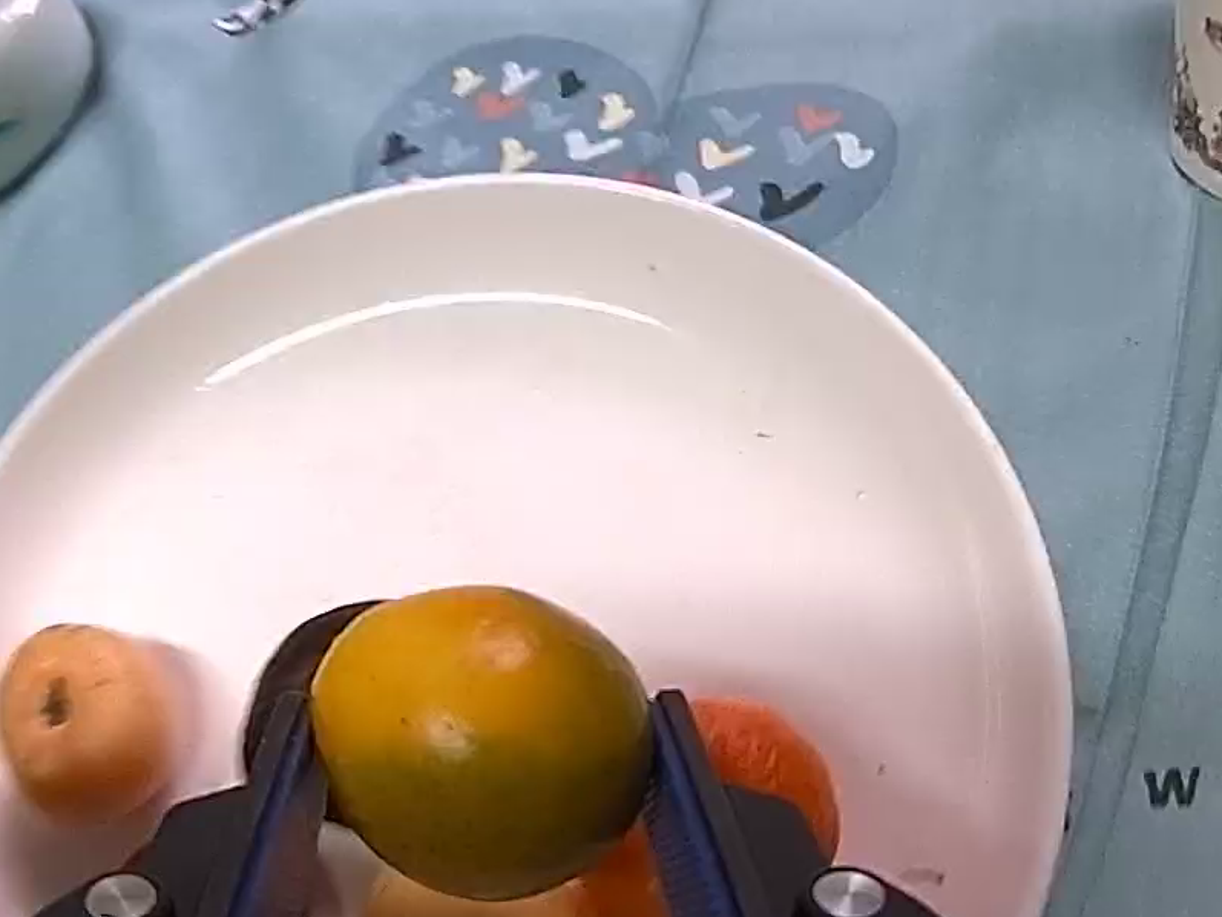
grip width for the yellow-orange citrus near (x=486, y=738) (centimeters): 4
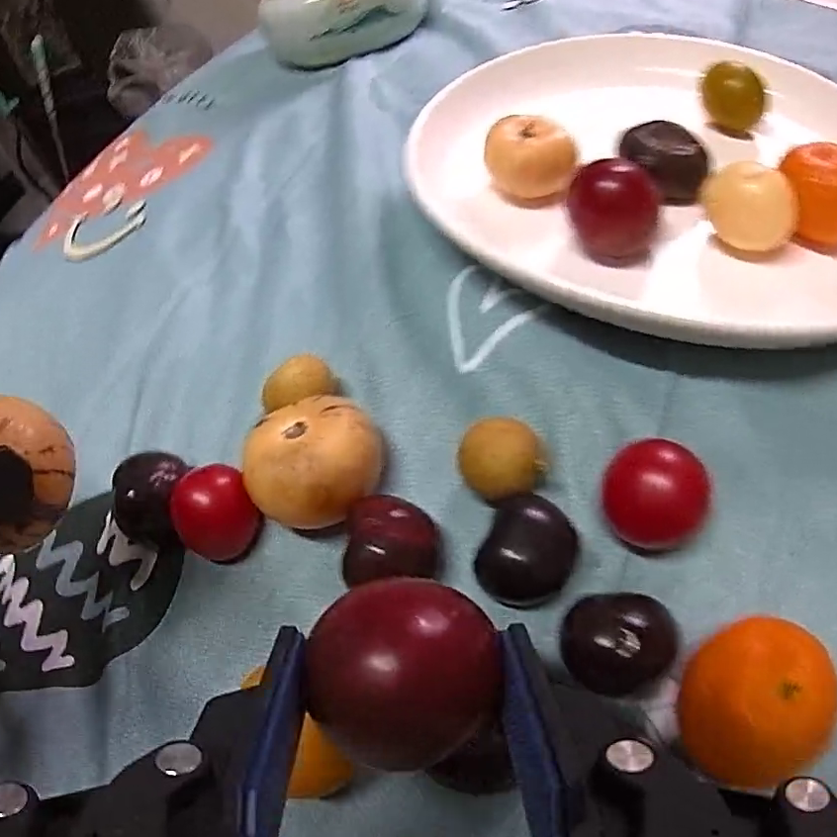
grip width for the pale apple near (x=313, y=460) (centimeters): 4
